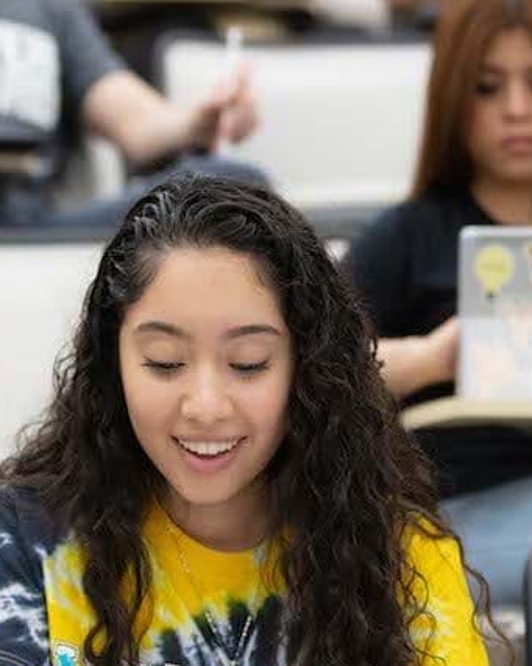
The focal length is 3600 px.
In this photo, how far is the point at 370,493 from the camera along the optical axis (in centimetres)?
347

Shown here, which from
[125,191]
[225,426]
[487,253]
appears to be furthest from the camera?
[125,191]

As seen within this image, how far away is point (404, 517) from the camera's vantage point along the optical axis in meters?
3.50

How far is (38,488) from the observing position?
11.3 feet

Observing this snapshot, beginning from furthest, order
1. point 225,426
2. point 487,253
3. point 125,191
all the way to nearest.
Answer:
point 125,191
point 487,253
point 225,426

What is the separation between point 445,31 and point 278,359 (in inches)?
81.5

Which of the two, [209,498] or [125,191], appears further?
[125,191]

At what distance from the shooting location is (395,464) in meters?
3.55

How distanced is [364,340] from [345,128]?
4.04 m

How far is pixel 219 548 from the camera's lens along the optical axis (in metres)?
3.45

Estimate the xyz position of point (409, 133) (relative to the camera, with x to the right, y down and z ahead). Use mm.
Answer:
(303, -421, 7607)

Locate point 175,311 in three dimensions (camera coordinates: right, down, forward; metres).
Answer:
(-0.08, -0.02, 3.28)

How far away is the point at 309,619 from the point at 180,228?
39 cm

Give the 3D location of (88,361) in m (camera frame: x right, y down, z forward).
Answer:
(-0.17, 0.03, 3.46)

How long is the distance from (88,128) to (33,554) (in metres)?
3.84

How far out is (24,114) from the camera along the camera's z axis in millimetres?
6924

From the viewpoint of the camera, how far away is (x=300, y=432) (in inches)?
135

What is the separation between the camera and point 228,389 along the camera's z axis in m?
3.28

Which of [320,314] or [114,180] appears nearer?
[320,314]

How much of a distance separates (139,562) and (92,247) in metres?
2.31

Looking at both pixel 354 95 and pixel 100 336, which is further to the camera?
pixel 354 95

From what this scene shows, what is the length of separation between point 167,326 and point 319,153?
4241mm

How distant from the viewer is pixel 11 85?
6.90m
